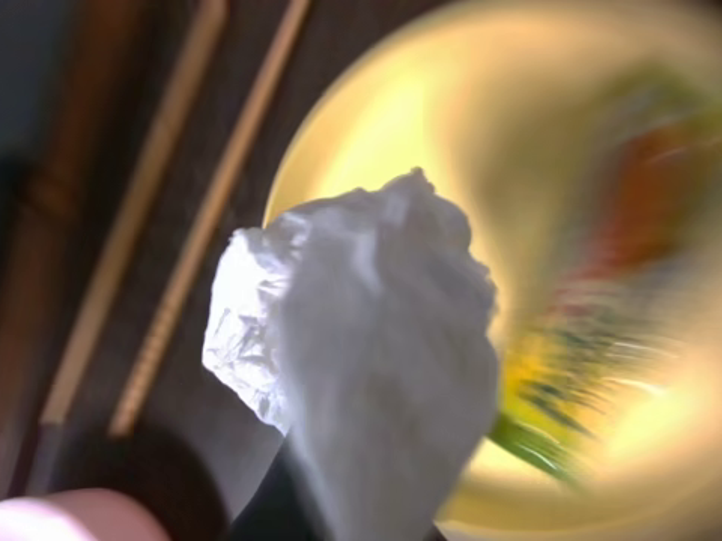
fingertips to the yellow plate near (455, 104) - 14.7 cm
